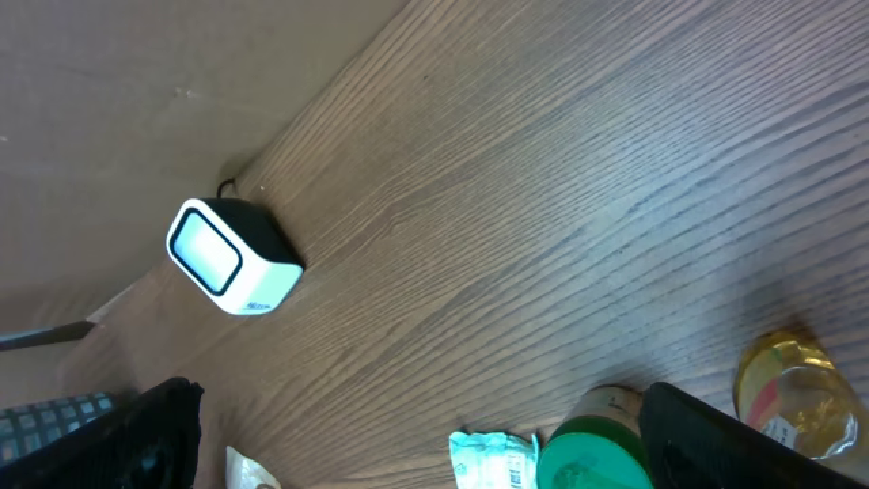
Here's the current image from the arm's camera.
Seen from the wrist camera, the bottle at (794, 398) is offset from the fingertips by 0.168 m right.
The forward distance from the fingertips along the gripper's pointing direction to the bottle at (794, 398) is 0.084 m.
